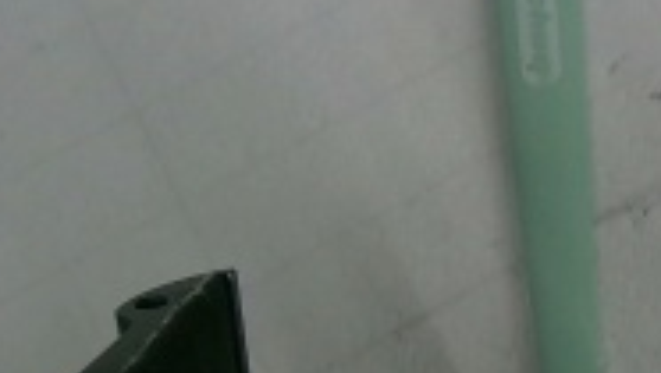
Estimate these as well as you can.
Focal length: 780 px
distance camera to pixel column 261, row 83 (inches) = 6
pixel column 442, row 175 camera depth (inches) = 6
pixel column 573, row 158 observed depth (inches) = 5
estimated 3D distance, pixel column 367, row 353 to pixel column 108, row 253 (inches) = 2
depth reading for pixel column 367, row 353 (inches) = 5
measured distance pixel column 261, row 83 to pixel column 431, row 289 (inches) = 2
